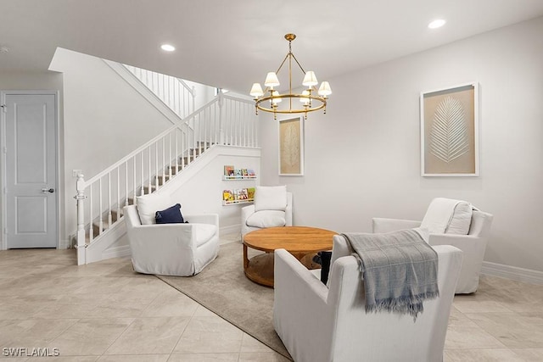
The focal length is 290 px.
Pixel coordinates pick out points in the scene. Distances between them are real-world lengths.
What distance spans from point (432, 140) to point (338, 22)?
189 centimetres

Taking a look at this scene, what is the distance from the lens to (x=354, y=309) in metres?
1.36

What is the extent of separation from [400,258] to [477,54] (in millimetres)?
3227

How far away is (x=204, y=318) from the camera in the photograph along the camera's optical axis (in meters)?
2.31

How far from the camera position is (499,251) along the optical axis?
10.6 feet

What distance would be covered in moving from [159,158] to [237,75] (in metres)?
2.14

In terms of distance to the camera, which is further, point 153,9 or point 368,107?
point 368,107

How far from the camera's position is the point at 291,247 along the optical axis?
112 inches

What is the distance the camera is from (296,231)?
141 inches

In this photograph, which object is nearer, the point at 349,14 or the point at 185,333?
the point at 185,333

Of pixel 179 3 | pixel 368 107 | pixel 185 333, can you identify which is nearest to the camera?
pixel 185 333

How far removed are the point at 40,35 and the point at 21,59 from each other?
1.08 m

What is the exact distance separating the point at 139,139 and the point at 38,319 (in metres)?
3.59

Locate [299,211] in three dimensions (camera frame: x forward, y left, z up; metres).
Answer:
(5.36, -0.52, -0.56)

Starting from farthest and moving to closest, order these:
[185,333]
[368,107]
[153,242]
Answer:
[368,107], [153,242], [185,333]

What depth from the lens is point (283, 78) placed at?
194 inches

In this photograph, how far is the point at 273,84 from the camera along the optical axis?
2.83m

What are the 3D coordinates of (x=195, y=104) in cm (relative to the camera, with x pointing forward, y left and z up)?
(666, 174, 175)

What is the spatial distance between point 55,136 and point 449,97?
5.59 meters

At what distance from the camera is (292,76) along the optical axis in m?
4.79

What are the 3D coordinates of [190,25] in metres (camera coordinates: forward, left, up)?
(3.07, 0.85, 1.65)

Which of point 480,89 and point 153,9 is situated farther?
point 480,89

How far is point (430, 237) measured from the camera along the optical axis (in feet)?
8.85
